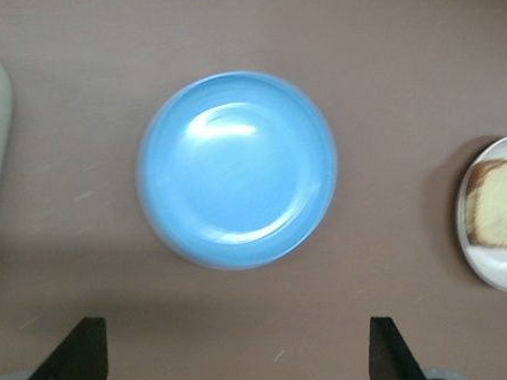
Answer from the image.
<question>Am I, at my fingertips, closer than 0.6 m to the blue plate at (236,165)?</question>
<answer>Yes</answer>
